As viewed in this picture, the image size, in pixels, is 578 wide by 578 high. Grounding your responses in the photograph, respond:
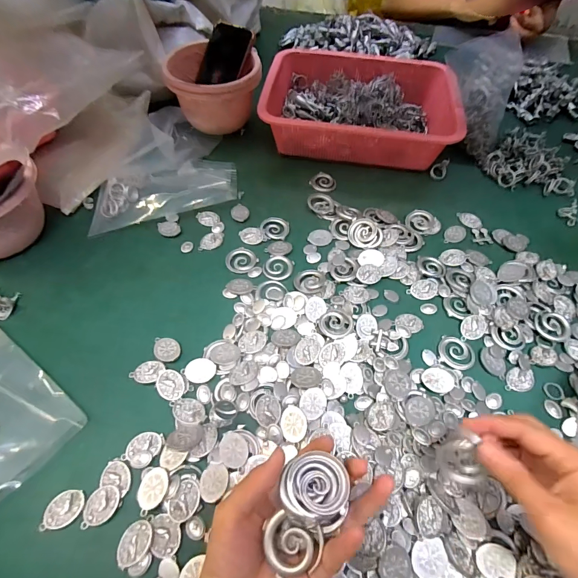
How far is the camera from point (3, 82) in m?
0.444

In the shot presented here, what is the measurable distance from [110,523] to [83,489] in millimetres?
40

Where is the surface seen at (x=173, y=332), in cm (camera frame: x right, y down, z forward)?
(-13.0, 4.9, 41.3)

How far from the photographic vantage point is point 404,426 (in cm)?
35.1

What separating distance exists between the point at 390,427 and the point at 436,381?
0.250ft

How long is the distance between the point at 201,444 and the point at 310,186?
1.261 ft

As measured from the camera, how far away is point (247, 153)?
600mm

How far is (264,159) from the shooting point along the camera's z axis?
59.6 centimetres

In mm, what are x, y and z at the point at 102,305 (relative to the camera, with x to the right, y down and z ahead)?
(-221, 20, 434)

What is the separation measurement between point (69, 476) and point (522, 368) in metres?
0.461

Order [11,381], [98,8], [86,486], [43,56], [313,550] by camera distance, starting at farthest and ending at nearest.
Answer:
1. [98,8]
2. [43,56]
3. [11,381]
4. [86,486]
5. [313,550]

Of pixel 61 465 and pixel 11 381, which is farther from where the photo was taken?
pixel 11 381

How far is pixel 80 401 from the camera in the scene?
35.8 centimetres

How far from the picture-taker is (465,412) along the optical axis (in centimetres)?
36.3

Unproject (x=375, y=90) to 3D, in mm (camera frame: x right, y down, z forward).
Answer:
(141, -323, 590)

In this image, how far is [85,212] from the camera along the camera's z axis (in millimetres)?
512

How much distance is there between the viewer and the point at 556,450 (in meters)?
0.235

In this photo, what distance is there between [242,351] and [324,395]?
0.322 feet

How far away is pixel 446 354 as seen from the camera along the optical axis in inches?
15.82

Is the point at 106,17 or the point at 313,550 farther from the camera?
the point at 106,17

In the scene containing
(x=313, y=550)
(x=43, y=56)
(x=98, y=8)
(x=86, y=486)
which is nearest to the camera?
(x=313, y=550)

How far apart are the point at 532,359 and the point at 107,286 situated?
1.642ft

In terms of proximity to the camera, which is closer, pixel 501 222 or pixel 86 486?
pixel 86 486
